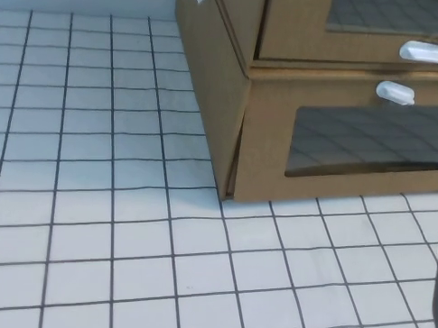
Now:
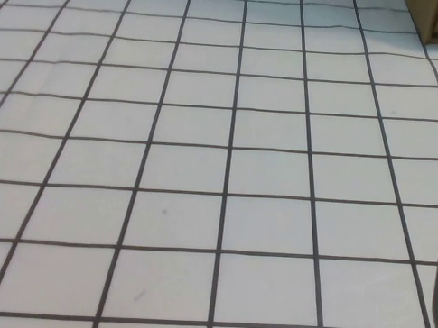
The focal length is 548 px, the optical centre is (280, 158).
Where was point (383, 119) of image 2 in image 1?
[179, 298]
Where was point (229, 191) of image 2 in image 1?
out of view
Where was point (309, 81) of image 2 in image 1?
[115, 261]
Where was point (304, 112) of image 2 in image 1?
[109, 300]
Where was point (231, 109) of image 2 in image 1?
[39, 307]
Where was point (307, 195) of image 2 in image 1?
out of view
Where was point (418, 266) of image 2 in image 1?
out of view
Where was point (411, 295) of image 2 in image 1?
out of view
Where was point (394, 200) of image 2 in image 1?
out of view
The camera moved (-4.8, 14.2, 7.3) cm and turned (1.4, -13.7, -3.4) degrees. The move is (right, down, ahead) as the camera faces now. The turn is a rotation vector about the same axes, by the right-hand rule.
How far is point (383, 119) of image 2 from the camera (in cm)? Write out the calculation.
Match in image 1: (179, 298)
Lens distortion: small
With the camera's turn undone = (179, 298) rotated by (-1.4, 13.7, 3.4) degrees = (302, 308)
Disparity in y = 308 - 119 = 189 px
Pixels from centre = 308 - 158 = 150 px
Depth = (focal length * move down - pixels from centre * move ahead) / disparity = (548 * 14.2 - 150 * 7.3) / 189 = (7781.6 - 1095) / 189 = 6686.6 / 189 = 35.4 cm
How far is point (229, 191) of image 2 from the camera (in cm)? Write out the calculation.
Match in image 1: out of view, so can't triangulate
Depth: about 29.7 cm
